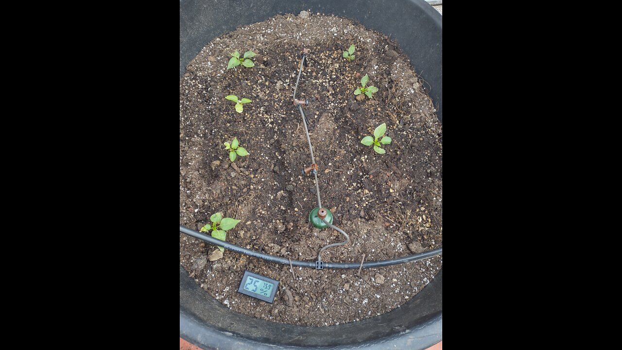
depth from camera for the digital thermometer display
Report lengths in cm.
Around 48.3 cm
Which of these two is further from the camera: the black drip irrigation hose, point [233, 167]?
Point [233, 167]
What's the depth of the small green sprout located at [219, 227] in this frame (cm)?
Around 51.7 cm
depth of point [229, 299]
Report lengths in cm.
Around 47.7 cm
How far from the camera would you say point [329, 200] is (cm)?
Around 55.6 cm
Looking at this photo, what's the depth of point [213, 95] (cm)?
Around 61.5 cm
